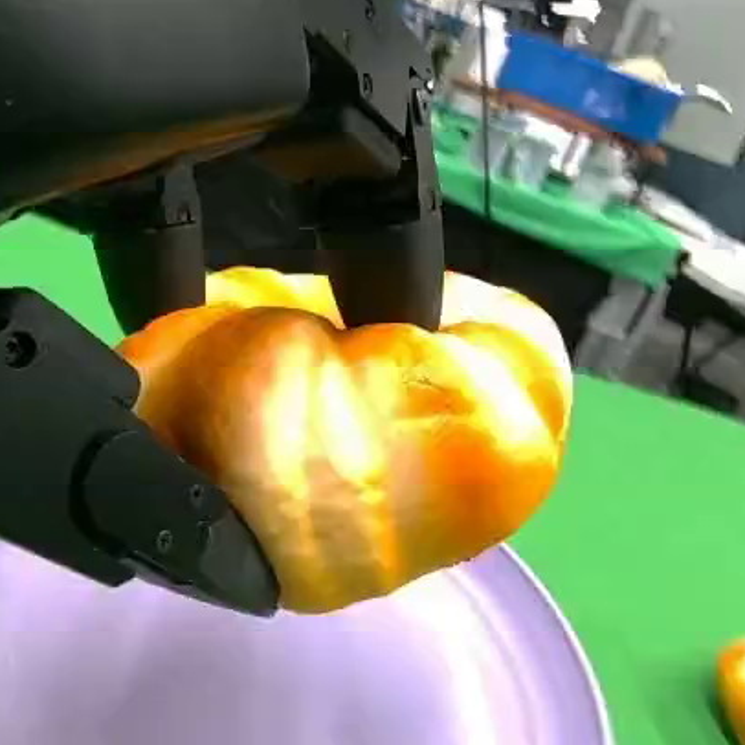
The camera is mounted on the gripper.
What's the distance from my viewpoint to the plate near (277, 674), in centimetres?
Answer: 21.5 centimetres
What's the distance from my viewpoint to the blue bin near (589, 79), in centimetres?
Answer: 93.8 centimetres
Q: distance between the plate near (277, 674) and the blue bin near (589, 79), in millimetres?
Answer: 907 millimetres
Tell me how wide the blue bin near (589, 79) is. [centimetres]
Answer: 7.7 centimetres
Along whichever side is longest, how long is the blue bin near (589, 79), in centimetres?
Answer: 23.2 centimetres
